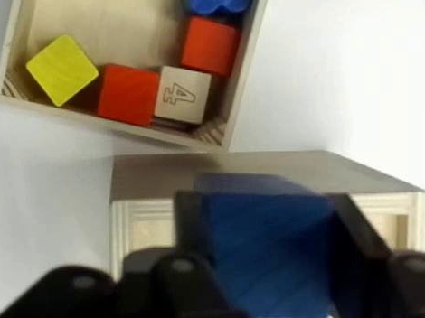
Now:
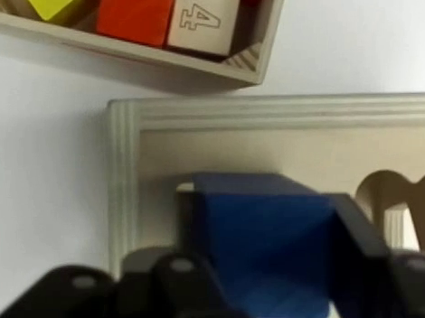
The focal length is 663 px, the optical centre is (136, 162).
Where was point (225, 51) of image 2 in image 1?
[199, 120]
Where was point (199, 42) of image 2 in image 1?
[178, 113]
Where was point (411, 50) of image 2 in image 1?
[350, 110]
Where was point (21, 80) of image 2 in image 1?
[35, 134]
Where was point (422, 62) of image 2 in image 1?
[358, 120]
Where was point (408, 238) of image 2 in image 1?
hidden
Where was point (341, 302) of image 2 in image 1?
on the gripper
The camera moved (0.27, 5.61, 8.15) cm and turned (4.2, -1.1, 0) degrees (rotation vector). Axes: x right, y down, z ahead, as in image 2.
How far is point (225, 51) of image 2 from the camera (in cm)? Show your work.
Same point in image 1: (199, 120)
Lens distortion: small
With the camera's turn undone = (199, 120) rotated by (-4.2, 1.1, 0) degrees = (212, 169)
Disparity in y = 169 - 51 = 118 px
Pixels from centre = 169 - 162 = 7 px
Depth = (focal length · move down - pixels from centre · move ahead) / disparity = (663 · 5.61 - 7 · 8.15) / 118 = (3719.43 - 57.05) / 118 = 3662.38 / 118 = 31.0 cm
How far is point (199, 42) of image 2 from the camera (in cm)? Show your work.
Same point in image 1: (178, 113)
Lens distortion: small
With the camera's turn undone = (178, 113) rotated by (-4.2, 1.1, 0) degrees = (191, 162)
Disparity in y = 162 - 42 = 120 px
Pixels from centre = 162 - 162 = 0 px
Depth = (focal length · move down - pixels from centre · move ahead) / disparity = (663 · 5.61 - 0 · 8.15) / 120 = (3719.43 - 0) / 120 = 3719.43 / 120 = 31.0 cm
